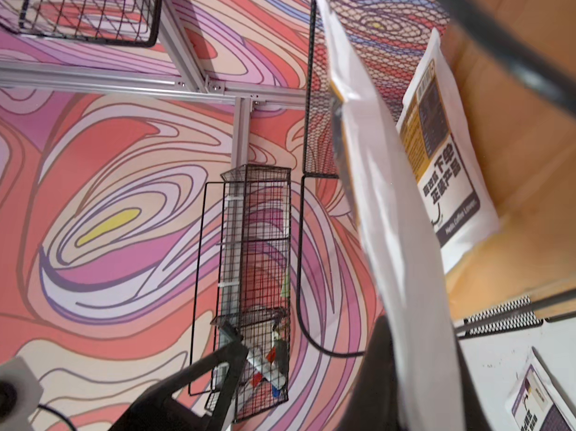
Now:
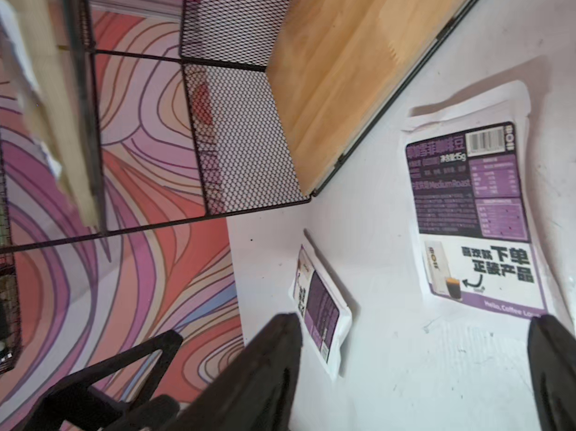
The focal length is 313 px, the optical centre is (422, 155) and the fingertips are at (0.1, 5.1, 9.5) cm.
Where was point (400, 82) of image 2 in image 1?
out of view
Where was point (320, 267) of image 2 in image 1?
[560, 402]
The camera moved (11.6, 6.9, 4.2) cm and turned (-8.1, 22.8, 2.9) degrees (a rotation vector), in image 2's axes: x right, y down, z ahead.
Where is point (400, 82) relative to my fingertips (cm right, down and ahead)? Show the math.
In image 1: out of view, so can't triangulate
Estimated depth ≈ 21.3 cm
Right of the camera ≈ -1.5 cm
Down from the camera ≈ -4.7 cm
From the fingertips = (right, down, depth) − fingertips = (-1.5, -4.7, 21.3) − (0.1, 5.1, 9.5) = (-1.6, -9.8, 11.8) cm
Would the fingertips close on that exact spot? no
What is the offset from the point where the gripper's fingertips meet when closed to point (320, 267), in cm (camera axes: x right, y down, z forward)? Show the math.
In image 1: (560, 402)
Lens distortion: small
Without the rotation = (560, 402) rotated by (8.1, -22.8, -2.9) degrees = (431, 317)
Parallax in x = 431 − 320 = 111 px
Pixels from centre = 431 − 422 = 9 px
Depth = (focal length × move right − pixels from centre × move ahead) / parallax = (313 × 11.6 − 9 × 4.2) / 111 = (3630.8 − 37.8) / 111 = 3593 / 111 = 32.4 cm
Right of the camera ≈ -10.5 cm
Down from the camera ≈ 10.8 cm
From the fingertips = (right, down, depth) − fingertips = (-10.5, 10.8, 32.4) − (0.1, 5.1, 9.5) = (-10.6, 5.7, 22.9) cm
Would the fingertips close on that exact spot? no
